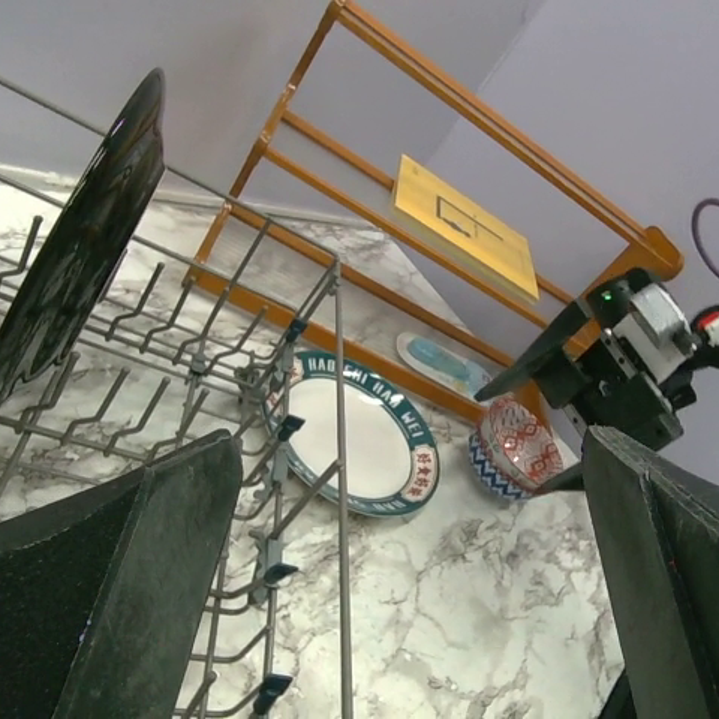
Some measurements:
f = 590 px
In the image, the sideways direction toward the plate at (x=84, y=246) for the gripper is left.
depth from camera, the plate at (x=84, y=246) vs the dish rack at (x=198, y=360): closer
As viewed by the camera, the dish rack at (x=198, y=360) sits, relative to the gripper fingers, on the left.
